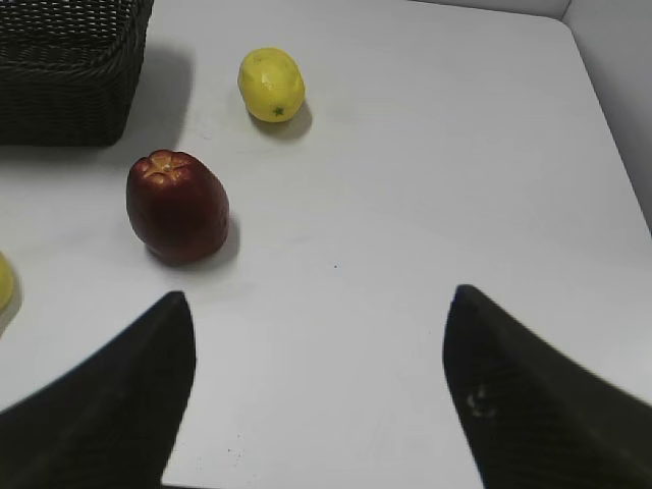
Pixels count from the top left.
Q1. From this vantage point, how far off is pixel column 248, row 235? (Unit: millimeters)
A1. About 404 mm.

Q2. Pixel column 411, row 263 is how far from pixel column 622, row 49? (Unit: millimeters)
A2. About 367 mm.

Q3. What's the z-distance of pixel column 80, row 201 from the camera? (Unit: millimeters)
A3. About 413 mm.

Q4. Camera distance of pixel column 44, row 319? (Unit: millimeters)
A4. About 348 mm.

Q5. What is the depth value of pixel column 411, row 263? (Unit: millimeters)
A5. About 396 mm.

